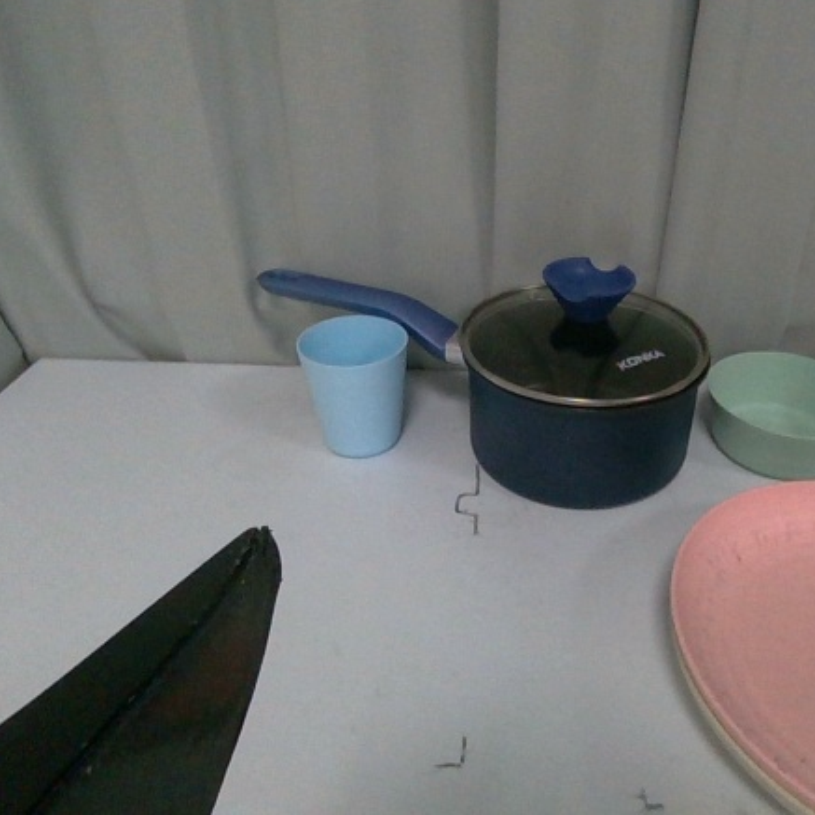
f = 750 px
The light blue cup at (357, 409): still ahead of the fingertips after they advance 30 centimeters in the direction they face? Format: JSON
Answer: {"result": true}
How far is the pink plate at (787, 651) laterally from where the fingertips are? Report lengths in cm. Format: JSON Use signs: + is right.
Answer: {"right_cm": 14.4}
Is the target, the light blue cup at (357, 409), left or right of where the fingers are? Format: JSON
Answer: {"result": "left"}
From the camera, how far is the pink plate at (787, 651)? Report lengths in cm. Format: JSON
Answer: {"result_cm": 39.1}
